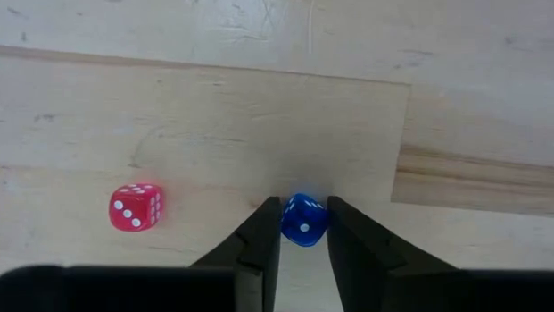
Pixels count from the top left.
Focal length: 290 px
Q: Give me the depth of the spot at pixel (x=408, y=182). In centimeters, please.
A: 11 cm
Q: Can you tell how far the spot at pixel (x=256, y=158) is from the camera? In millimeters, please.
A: 107 mm
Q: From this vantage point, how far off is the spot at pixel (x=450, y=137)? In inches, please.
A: 4 in
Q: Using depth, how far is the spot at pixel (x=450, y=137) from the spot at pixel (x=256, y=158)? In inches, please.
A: 3 in
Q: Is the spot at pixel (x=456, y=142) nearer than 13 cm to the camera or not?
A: yes
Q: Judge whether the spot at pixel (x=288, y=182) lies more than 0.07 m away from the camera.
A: yes
